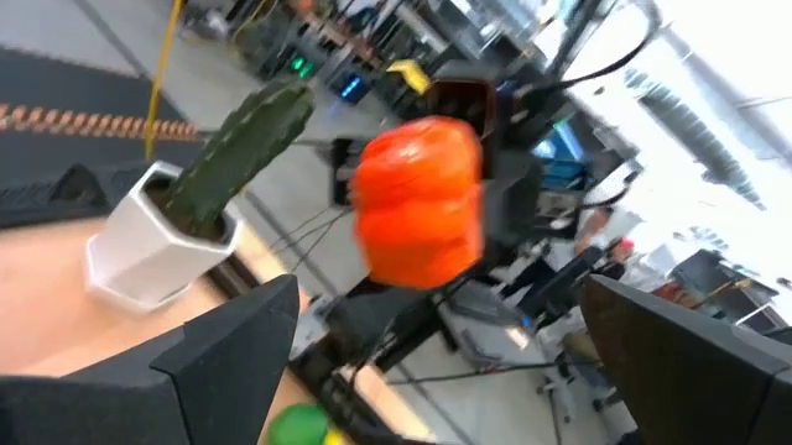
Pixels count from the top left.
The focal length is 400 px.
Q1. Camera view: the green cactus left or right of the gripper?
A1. left

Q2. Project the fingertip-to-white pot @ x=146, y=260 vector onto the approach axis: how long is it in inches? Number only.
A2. 12

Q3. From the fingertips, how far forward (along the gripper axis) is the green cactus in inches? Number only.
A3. 13

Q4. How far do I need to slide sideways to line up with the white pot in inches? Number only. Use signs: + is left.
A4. +12

